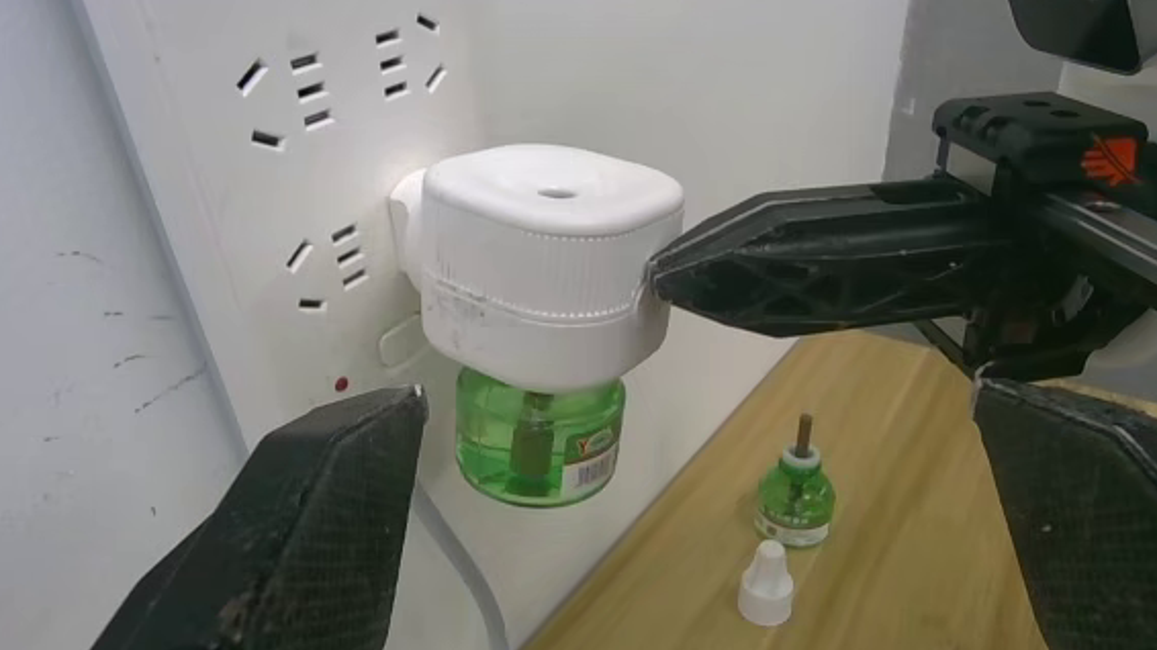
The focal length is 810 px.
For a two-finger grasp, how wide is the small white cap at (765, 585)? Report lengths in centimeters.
2.6 cm
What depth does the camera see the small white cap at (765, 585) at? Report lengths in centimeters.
39.8 cm
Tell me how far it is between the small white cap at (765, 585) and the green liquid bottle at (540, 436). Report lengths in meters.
0.244 m
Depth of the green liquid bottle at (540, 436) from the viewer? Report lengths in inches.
7.5 in
